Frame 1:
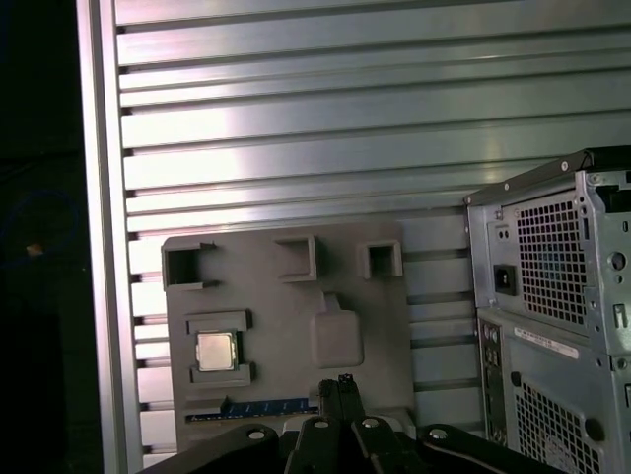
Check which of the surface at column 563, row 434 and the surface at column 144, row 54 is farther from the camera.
the surface at column 144, row 54
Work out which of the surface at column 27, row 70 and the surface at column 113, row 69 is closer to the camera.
the surface at column 113, row 69
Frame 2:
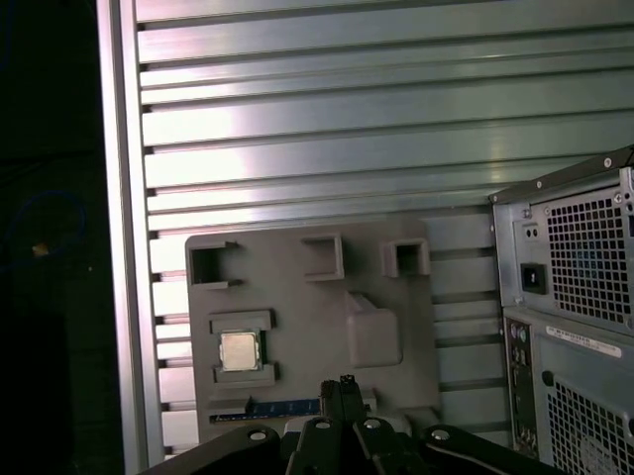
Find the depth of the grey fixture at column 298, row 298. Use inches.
13.9 inches
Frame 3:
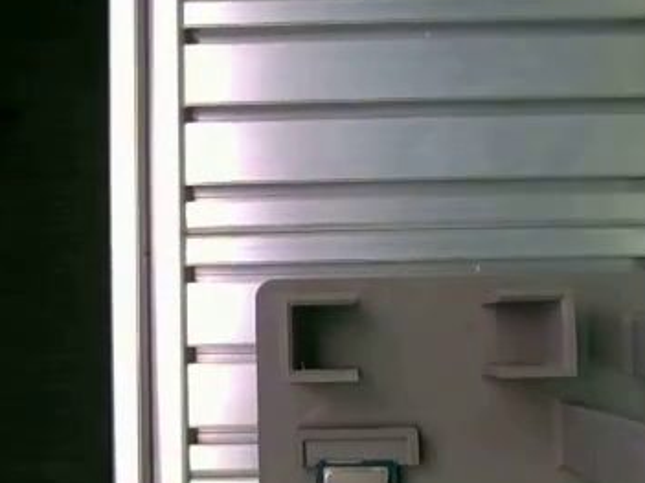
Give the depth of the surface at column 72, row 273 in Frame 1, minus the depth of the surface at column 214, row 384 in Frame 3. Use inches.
34.2 inches
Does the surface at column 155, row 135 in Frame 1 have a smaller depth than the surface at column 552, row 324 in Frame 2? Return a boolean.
false
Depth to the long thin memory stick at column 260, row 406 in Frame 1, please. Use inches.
13.5 inches
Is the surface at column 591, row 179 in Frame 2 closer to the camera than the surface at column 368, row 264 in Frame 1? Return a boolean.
true
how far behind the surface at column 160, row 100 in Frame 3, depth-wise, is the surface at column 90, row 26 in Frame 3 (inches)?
35.4 inches
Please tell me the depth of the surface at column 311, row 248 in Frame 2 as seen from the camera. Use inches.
13.9 inches
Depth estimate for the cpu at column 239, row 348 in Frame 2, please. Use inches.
13.4 inches
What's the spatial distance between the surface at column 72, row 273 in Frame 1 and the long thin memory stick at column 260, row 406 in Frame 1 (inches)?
44.9 inches
